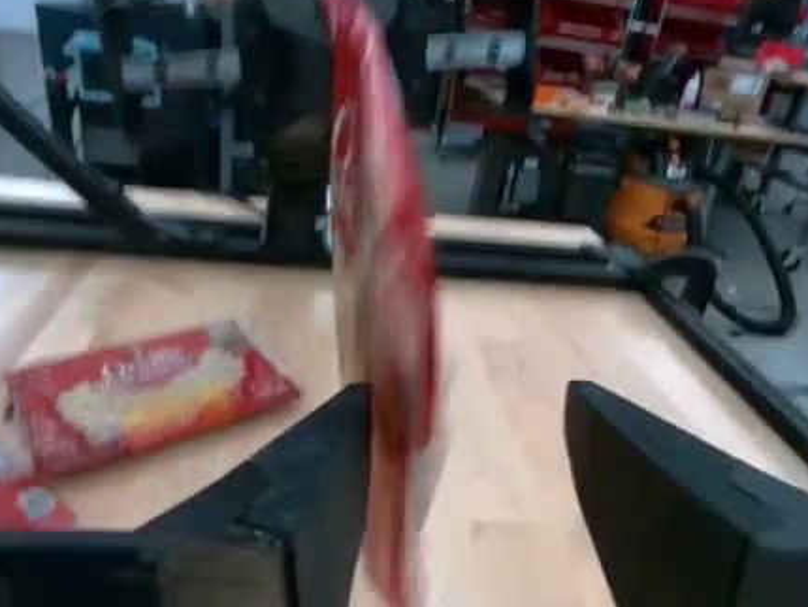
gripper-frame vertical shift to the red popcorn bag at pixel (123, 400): down: 12.2 cm
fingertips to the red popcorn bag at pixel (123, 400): 30.4 cm
